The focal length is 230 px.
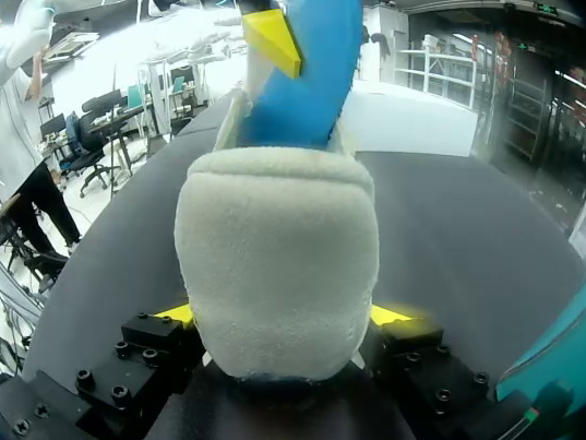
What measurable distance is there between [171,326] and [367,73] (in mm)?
5110

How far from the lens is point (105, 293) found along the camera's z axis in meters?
0.143

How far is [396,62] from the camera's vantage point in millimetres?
3639

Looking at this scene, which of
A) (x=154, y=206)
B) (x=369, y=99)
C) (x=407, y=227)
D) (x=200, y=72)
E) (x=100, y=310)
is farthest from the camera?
(x=200, y=72)

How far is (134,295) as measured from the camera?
14.5cm

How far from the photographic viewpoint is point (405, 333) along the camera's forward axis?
0.067m

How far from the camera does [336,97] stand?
91mm

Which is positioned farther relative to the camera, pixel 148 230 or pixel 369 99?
pixel 369 99

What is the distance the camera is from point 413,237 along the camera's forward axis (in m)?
0.190

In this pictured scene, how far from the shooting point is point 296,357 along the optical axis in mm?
67

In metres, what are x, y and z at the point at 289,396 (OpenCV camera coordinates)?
(-0.001, 0.086, 0.088)

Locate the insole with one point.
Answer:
(309, 56)

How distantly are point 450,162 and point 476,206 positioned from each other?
151 millimetres

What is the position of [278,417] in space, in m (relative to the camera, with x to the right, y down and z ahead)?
(-0.006, 0.101, 0.085)

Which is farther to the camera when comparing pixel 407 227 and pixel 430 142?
pixel 430 142

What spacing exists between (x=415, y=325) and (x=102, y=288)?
230mm

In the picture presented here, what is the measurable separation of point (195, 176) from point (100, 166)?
123.25 inches

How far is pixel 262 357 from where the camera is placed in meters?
0.068
